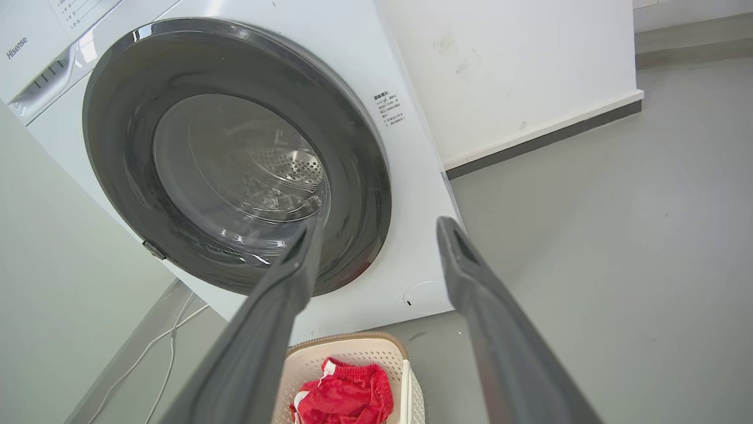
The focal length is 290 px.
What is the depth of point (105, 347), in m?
1.05
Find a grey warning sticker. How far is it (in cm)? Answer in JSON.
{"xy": [388, 102], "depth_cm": 40.0}
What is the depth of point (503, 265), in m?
0.72
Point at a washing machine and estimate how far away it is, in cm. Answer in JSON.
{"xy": [223, 112], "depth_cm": 44.9}
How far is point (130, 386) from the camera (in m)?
1.01
